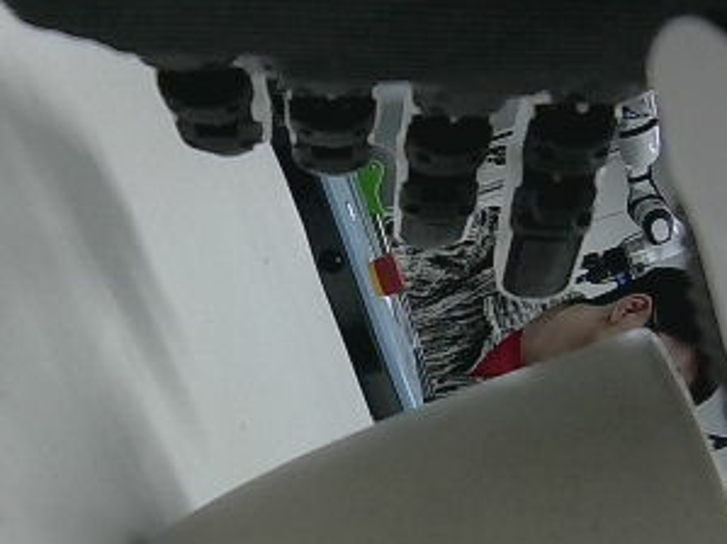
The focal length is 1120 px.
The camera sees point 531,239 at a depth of 17.9cm.
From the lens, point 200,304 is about 33.6cm away.
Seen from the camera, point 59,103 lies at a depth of 26.0cm.
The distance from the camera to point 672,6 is 8.1cm.
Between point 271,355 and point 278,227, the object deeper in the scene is point 278,227.
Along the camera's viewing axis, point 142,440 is 24.3cm out.
